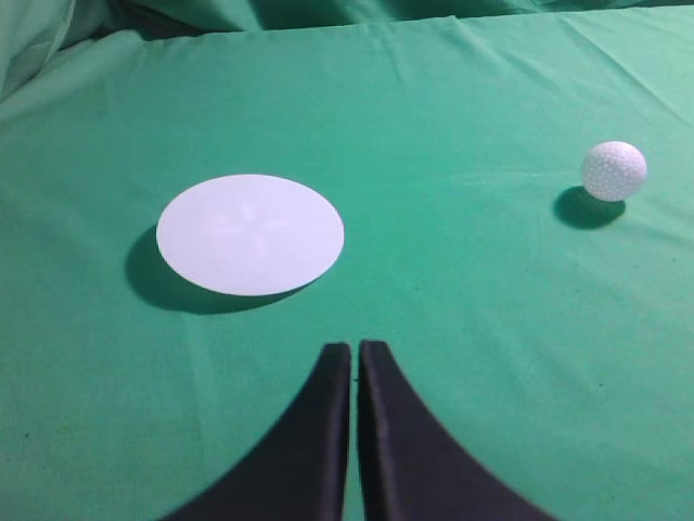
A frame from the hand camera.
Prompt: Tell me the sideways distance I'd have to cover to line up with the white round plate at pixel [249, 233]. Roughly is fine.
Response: Left: 7 centimeters.

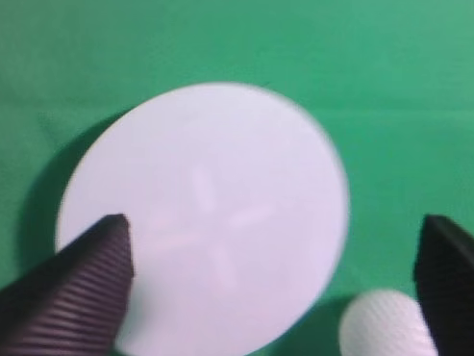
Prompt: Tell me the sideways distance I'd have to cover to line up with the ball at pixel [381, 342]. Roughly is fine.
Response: Right: 4 centimeters.

